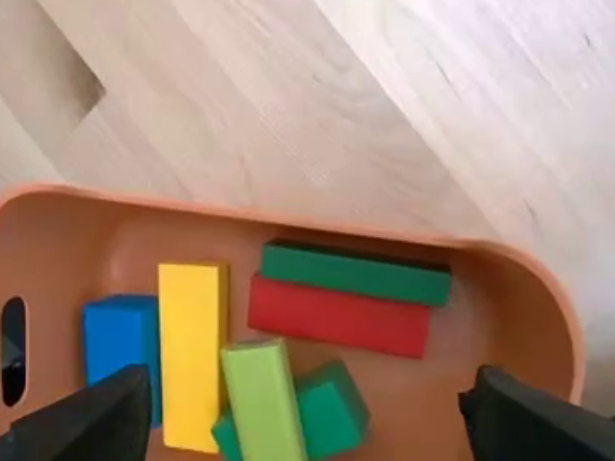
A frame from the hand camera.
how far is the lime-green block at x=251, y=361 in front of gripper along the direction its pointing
9.7 centimetres
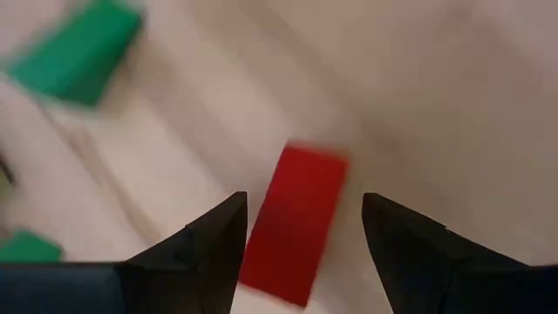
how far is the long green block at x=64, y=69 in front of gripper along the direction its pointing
4.3 centimetres
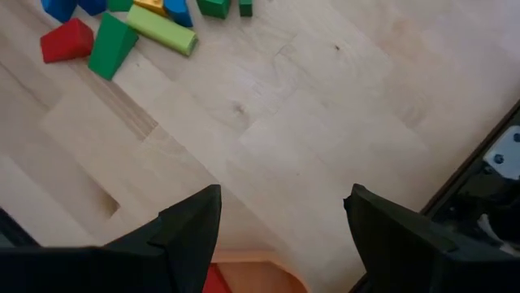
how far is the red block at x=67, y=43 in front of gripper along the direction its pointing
20.2 centimetres
